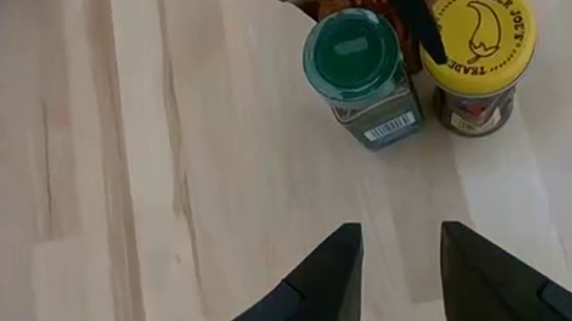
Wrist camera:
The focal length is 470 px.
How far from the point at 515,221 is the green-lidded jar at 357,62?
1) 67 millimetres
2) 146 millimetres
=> 2
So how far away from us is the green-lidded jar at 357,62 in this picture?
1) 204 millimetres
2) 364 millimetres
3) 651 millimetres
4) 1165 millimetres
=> 1
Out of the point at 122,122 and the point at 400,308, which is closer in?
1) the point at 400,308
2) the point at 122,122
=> 1
